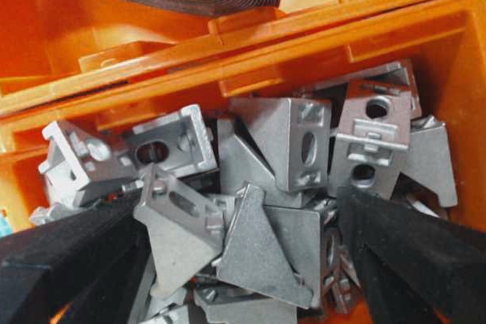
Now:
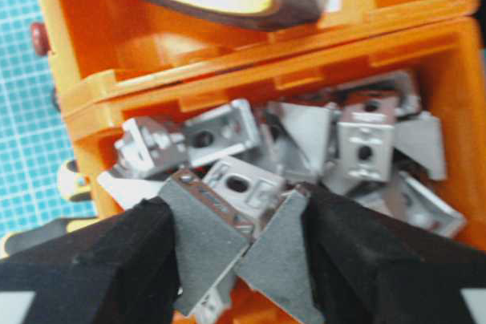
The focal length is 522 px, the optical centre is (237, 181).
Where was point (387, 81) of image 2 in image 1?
[379, 78]
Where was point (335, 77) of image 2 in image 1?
[308, 76]
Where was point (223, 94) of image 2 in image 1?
[154, 104]
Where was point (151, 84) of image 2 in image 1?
[51, 96]
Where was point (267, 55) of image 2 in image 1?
[207, 51]
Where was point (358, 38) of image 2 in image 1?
[331, 24]
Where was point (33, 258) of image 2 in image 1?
on the gripper
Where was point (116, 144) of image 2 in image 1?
[40, 168]
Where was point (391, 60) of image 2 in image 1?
[379, 52]
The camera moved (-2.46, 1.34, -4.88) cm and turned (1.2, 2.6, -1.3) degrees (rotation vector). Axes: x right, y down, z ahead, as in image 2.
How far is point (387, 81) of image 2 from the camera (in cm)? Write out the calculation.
Match in image 1: (379, 78)
Lens distortion: small
With the camera's turn undone = (379, 78) rotated by (-1.2, -2.6, 1.3) degrees = (355, 93)
Disparity in x = 355 − 387 = -32 px
Pixels from centre = 355 − 237 = 118 px
Depth = (focal length × move right − pixels from centre × move ahead) ÷ disparity = (522 × (-2.46) − 118 × (-4.88)) ÷ (-32) = (-1284.12 − (-575.84)) ÷ (-32) = -708.28 ÷ (-32) = 22.1 cm
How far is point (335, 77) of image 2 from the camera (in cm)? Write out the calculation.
Match in image 1: (308, 76)
Lens distortion: small
With the camera's turn undone = (308, 76) rotated by (-1.2, -2.6, 1.3) degrees = (286, 89)
Disparity in x = 286 − 335 = -49 px
Pixels from centre = 286 − 237 = 49 px
Depth = (focal length × move right − pixels from centre × move ahead) ÷ disparity = (522 × (-2.46) − 49 × (-4.88)) ÷ (-49) = (-1284.12 − (-239.12)) ÷ (-49) = -1045 ÷ (-49) = 21.3 cm
